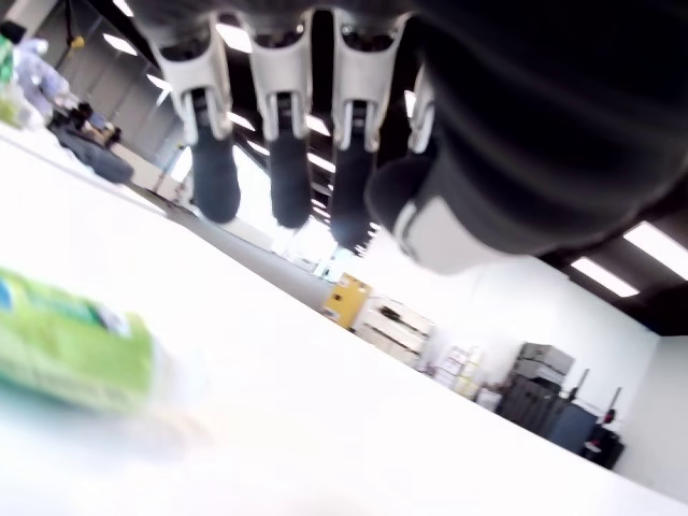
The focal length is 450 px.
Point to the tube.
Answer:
[67,346]

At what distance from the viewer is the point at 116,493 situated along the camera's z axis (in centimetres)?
7.0

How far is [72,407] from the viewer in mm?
87

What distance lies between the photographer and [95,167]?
1.857 ft
